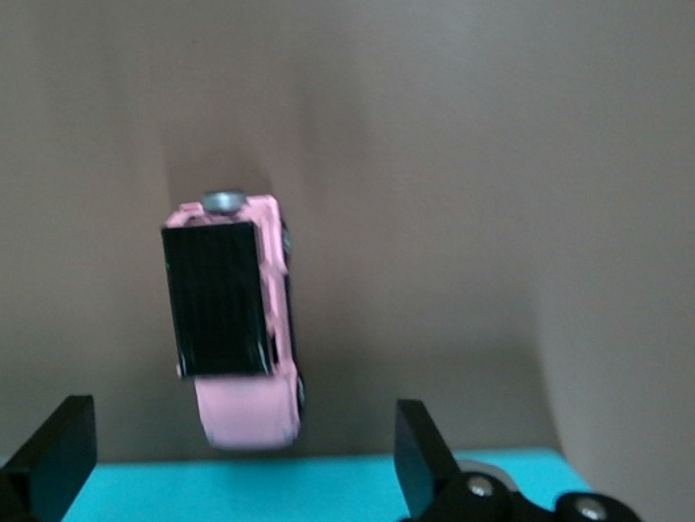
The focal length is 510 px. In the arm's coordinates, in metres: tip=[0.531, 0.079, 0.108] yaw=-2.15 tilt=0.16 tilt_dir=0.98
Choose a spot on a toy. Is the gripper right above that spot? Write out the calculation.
Toy: pixel (232, 321)
Going straight down, the gripper lands at: (281, 340)
Offset right in the picture ≈ -0.019 m
Offset up in the picture ≈ 0.011 m
Picture right, in the arm's axes = (cos(yaw), sin(yaw)) = (cos(-2.15), sin(-2.15)) = (-0.547, -0.837)
Picture up, in the arm's axes = (-sin(yaw), cos(yaw)) = (0.837, -0.547)
Move = offset right × picture right + offset up × picture up = -0.019 × (-0.547, -0.837) + 0.011 × (0.837, -0.547) = (0.020, 0.010) m
Target = tip + move = (0.531, 0.079) + (0.020, 0.010) = (0.551, 0.089) m
Length of the move = √(0.020² + 0.010²) = 0.022 m
Lined up (within 0.02 m)? 0.022 ≥ 0.02, so no
